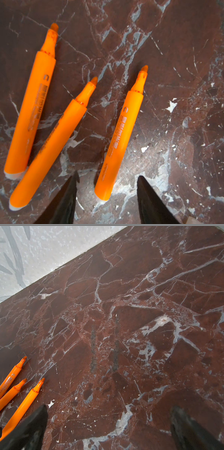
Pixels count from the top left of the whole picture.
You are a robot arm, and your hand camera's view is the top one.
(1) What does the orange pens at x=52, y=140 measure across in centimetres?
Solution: 1.5
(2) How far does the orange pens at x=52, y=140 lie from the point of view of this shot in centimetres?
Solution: 10.5
